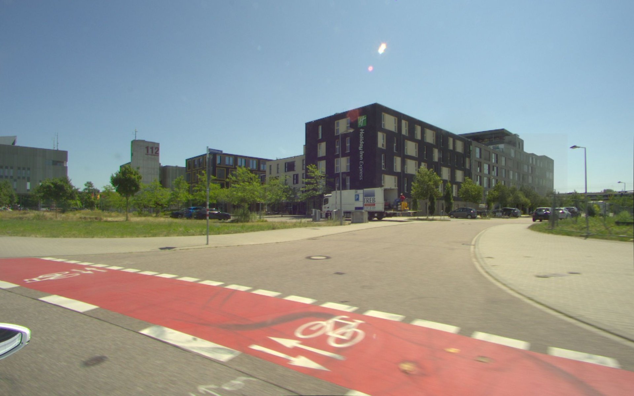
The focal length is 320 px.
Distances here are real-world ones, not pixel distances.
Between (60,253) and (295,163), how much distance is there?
221 ft

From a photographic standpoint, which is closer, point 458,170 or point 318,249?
point 318,249

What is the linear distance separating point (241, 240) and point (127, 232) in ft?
26.9

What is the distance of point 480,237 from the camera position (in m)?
17.9

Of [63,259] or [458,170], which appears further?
[458,170]

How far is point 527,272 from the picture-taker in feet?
25.7

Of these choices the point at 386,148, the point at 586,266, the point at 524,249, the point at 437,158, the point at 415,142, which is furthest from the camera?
the point at 437,158

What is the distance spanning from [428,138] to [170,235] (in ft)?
171

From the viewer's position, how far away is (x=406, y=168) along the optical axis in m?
53.6

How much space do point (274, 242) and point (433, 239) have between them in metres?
7.92

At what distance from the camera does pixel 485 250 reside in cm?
1266

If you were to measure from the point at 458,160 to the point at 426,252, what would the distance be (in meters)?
62.0

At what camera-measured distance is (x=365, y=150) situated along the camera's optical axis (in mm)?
48979

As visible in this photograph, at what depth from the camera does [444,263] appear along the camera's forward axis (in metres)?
9.18

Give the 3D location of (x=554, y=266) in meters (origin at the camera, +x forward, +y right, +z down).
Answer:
(8.50, 6.21, 1.58)

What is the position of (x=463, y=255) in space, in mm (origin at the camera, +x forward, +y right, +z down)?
(10993, 4944, 1692)

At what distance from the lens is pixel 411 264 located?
29.0 feet

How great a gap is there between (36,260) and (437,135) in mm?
61541

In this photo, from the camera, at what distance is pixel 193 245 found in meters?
12.7

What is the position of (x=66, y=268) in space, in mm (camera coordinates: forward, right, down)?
(8017, -6214, 1536)

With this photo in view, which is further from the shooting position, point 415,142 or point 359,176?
point 415,142

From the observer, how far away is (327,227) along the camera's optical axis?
2394 centimetres

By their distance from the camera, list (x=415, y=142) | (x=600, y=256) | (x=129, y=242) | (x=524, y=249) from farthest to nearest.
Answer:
(x=415, y=142)
(x=129, y=242)
(x=524, y=249)
(x=600, y=256)
